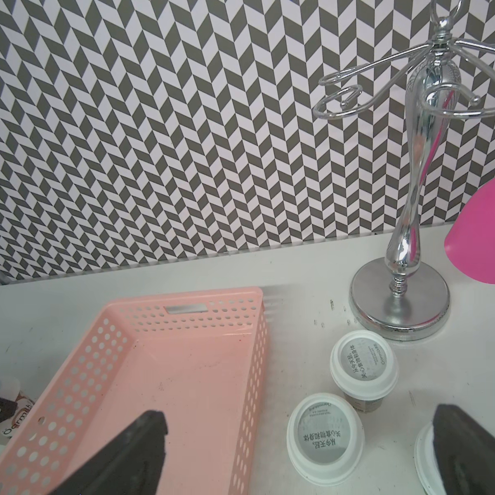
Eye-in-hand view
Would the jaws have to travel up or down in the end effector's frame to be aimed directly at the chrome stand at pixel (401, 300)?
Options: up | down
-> down
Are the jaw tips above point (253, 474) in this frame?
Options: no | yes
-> yes
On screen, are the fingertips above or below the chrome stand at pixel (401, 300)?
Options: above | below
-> below
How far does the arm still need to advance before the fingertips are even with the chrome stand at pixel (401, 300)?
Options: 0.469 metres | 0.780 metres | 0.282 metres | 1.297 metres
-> 0.282 metres
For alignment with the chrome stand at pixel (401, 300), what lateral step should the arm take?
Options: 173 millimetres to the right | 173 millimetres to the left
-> 173 millimetres to the right
